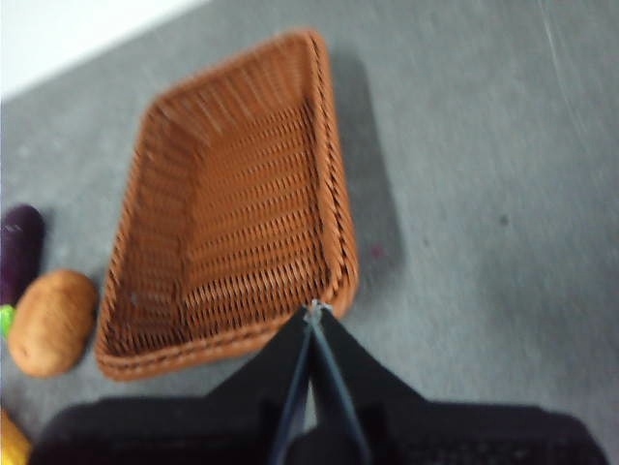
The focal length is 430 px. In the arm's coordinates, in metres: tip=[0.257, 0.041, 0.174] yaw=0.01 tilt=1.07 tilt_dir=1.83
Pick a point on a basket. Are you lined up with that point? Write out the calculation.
Basket: pixel (232, 207)
Where the gripper would land if lowered vertically: (426, 430)
Error right in the picture ≈ -0.142 m
Error up in the picture ≈ 0.192 m
Picture right, in the arm's axes = (cos(yaw), sin(yaw)) = (cos(0.01), sin(0.01)) = (1.000, 0.010)
Picture up, in the arm's axes = (-sin(yaw), cos(yaw)) = (-0.010, 1.000)
Move = error right * picture right + error up * picture up = -0.142 * (1.000, 0.010) + 0.192 * (-0.010, 1.000) = (-0.144, 0.191) m
Goal = tip + move = (0.257, 0.041) + (-0.144, 0.191) = (0.113, 0.232) m
Length of the move = sqrt((-0.144)^2 + 0.191^2) = 0.239 m
Lined up (within 0.02 m)? 0.239 >= 0.02, so no
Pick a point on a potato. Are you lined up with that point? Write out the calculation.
Potato: pixel (53, 321)
Where the gripper would land if lowered vertically: (426, 430)
Error right in the picture ≈ -0.278 m
Error up in the picture ≈ 0.094 m
Picture right, in the arm's axes = (cos(yaw), sin(yaw)) = (cos(0.01), sin(0.01)) = (1.000, 0.010)
Picture up, in the arm's axes = (-sin(yaw), cos(yaw)) = (-0.010, 1.000)
Move = error right * picture right + error up * picture up = -0.278 * (1.000, 0.010) + 0.094 * (-0.010, 1.000) = (-0.279, 0.091) m
Goal = tip + move = (0.257, 0.041) + (-0.279, 0.091) = (-0.022, 0.132) m
Length of the move = sqrt((-0.279)^2 + 0.091^2) = 0.293 m
Lined up (within 0.02 m)? 0.293 >= 0.02, so no
